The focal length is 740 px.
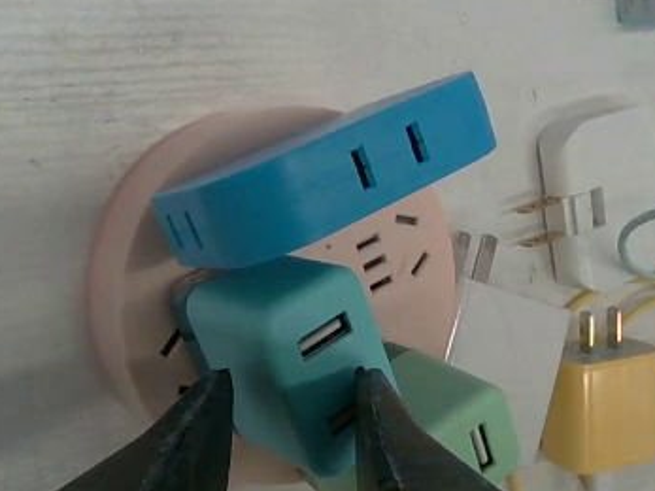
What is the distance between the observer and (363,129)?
0.416 feet

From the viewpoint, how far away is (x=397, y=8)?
9.05 inches

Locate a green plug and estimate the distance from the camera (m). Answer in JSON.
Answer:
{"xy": [463, 423], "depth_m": 0.161}

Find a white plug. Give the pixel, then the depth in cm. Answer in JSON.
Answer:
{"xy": [576, 178], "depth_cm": 25.9}

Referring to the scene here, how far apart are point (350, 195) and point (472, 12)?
0.145 m

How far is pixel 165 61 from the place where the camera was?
194 millimetres

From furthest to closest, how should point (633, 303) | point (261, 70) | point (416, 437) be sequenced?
point (633, 303)
point (261, 70)
point (416, 437)

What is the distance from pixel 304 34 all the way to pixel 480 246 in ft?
0.292

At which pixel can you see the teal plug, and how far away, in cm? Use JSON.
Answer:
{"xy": [284, 348], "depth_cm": 13.6}

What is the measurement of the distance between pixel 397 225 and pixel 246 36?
67 mm

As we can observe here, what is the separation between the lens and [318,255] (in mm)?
191

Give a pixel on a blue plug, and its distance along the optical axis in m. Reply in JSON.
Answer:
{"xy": [331, 169], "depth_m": 0.124}

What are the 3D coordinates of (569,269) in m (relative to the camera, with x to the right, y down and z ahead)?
(0.089, 0.009, 0.270)

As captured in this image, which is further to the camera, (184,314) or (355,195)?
(184,314)

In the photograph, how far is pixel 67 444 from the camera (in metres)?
0.191

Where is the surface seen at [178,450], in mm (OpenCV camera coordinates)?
(-21, 28, 101)

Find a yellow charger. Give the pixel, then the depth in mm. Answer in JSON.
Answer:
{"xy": [601, 405], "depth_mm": 258}

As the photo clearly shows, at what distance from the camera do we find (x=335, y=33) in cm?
21.9

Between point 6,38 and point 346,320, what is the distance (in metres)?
0.106

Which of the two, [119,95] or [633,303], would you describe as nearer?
[119,95]

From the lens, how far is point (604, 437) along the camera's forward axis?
26.1 cm

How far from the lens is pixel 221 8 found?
201 millimetres

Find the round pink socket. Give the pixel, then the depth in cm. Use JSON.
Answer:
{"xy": [136, 282], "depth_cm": 17.4}
